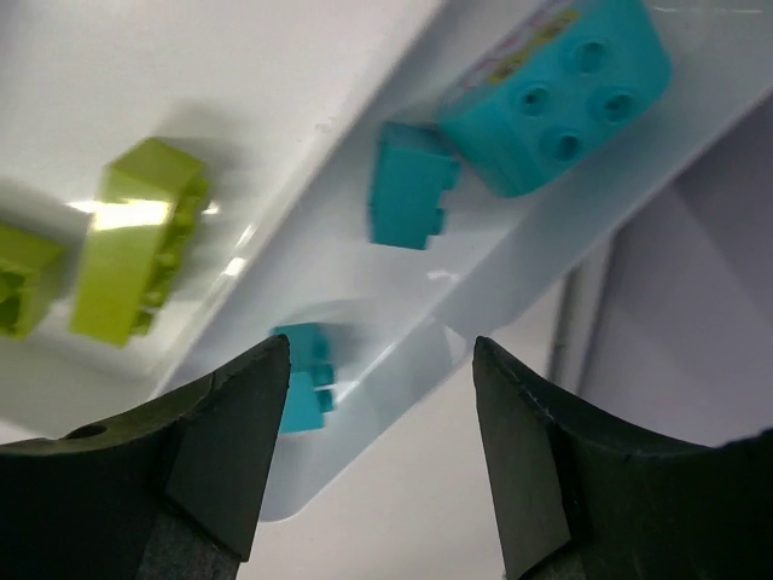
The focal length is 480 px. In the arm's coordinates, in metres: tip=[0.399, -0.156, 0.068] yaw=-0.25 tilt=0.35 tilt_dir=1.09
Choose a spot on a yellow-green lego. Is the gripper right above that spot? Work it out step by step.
Yellow-green lego: pixel (153, 187)
Going straight down, the gripper lands at: (373, 270)
Gap right in the picture ≈ -0.062 m
Gap up in the picture ≈ 0.048 m
Picture right, in the arm's axes = (cos(yaw), sin(yaw)) = (cos(-0.25), sin(-0.25)) = (0.969, -0.247)
Picture up, in the arm's axes = (-sin(yaw), cos(yaw)) = (0.247, 0.969)
Move = gap right × picture right + gap up × picture up = -0.062 × (0.969, -0.247) + 0.048 × (0.247, 0.969) = (-0.048, 0.062) m
Goal = tip + move = (0.399, -0.156) + (-0.048, 0.062) = (0.351, -0.094) m
Distance to move = √((-0.048)² + 0.062²) = 0.078 m
Lined up (within 0.02 m)? 0.078 ≥ 0.02, so no
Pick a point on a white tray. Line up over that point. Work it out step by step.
White tray: pixel (256, 85)
Going straight down, the gripper lands at: (373, 270)
Gap right in the picture ≈ -0.036 m
Gap up in the picture ≈ 0.070 m
Picture right, in the arm's axes = (cos(yaw), sin(yaw)) = (cos(-0.25), sin(-0.25)) = (0.969, -0.247)
Picture up, in the arm's axes = (-sin(yaw), cos(yaw)) = (0.247, 0.969)
Move = gap right × picture right + gap up × picture up = -0.036 × (0.969, -0.247) + 0.070 × (0.247, 0.969) = (-0.018, 0.077) m
Goal = tip + move = (0.399, -0.156) + (-0.018, 0.077) = (0.381, -0.079) m
Distance to move = √((-0.018)² + 0.077²) = 0.079 m
Already lined up (within 0.02 m)? 0.079 ≥ 0.02, so no
